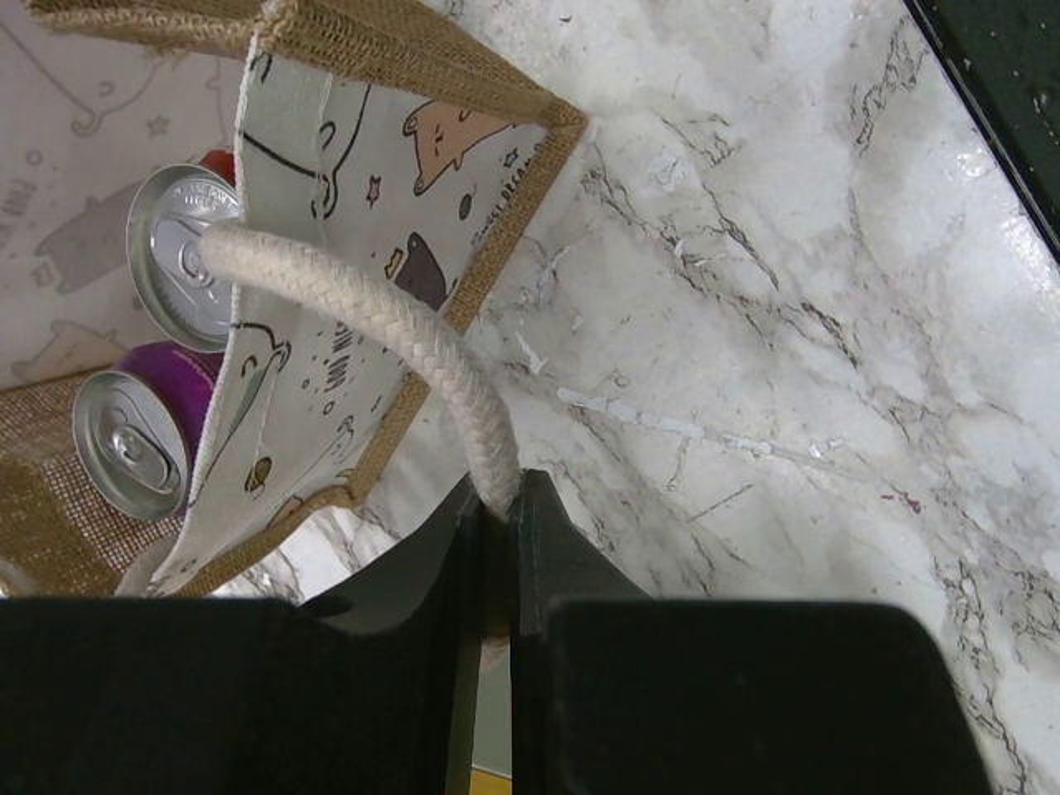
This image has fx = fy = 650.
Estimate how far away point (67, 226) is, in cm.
24.7
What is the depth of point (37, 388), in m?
0.269
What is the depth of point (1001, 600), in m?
0.238
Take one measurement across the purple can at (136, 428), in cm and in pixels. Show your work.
Physical size: about 6.1 cm
Edges: (116, 507), (158, 344)
Size in pixels = sqrt((158 - 116)^2 + (507 - 344)^2) = 168 px
